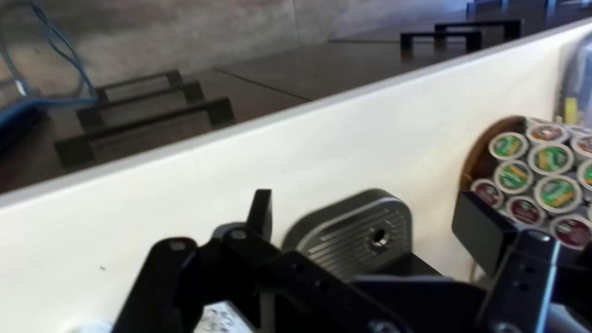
**Question:** I want to know how far the drip tray at (351, 231) is from the camera. Report lengths in cm. Answer in a sentence.
**Answer:** In this image, the depth of the drip tray at (351, 231) is roughly 44.8cm.

**Question:** What is the true 3D distance from the drip tray at (351, 231) to point (182, 46), in cm? Answer in a sentence.
**Answer:** As the crow flies, the drip tray at (351, 231) to point (182, 46) is 91.8cm.

**Question:** Compute the depth of point (208, 157) in camera coordinates. Report lengths in cm. Answer in a sentence.
**Answer:** Point (208, 157) is at a depth of 35.5cm.

